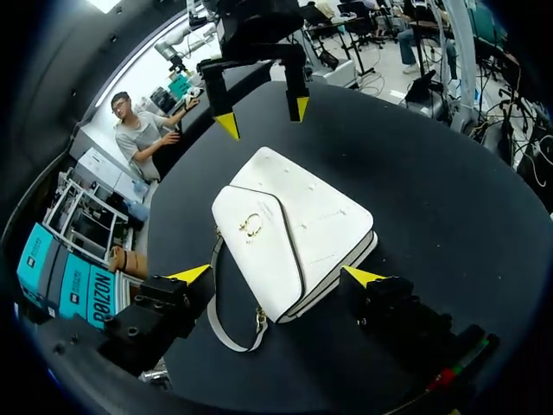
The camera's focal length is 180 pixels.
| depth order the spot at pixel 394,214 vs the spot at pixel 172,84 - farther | The spot at pixel 172,84 |
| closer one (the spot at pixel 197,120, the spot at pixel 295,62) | The spot at pixel 295,62 |
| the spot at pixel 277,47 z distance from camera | 15.8 centimeters |
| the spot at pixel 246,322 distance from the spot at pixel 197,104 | 151.4 centimeters |
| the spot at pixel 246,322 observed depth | 20.0 centimeters |
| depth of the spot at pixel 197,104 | 120.6 centimeters |
